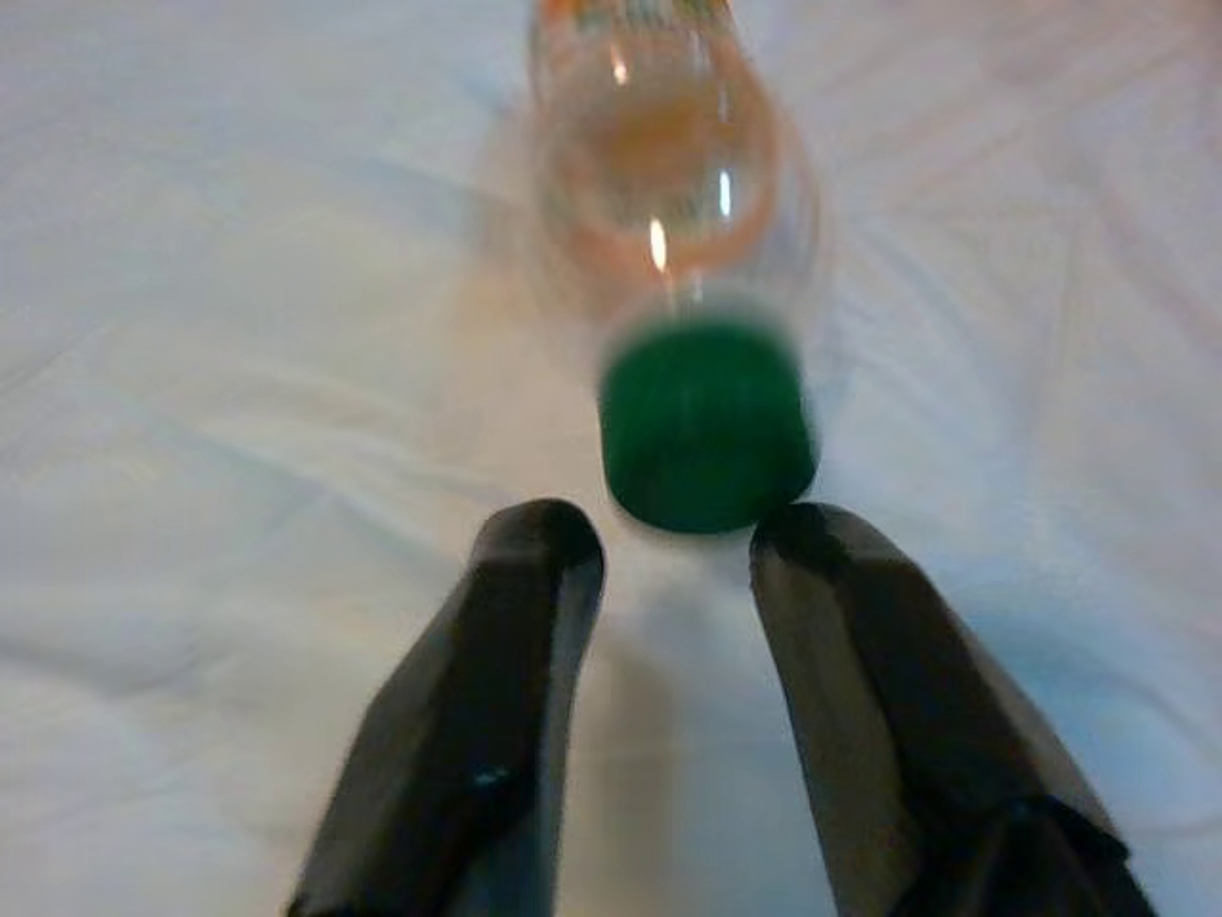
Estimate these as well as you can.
1. gripper aperture needed for the green cap at pixel x=707, y=438, in centimetres?
2.6
2. How far away from the viewer does the green cap at pixel x=707, y=438 sit, in centimetres?
9.5
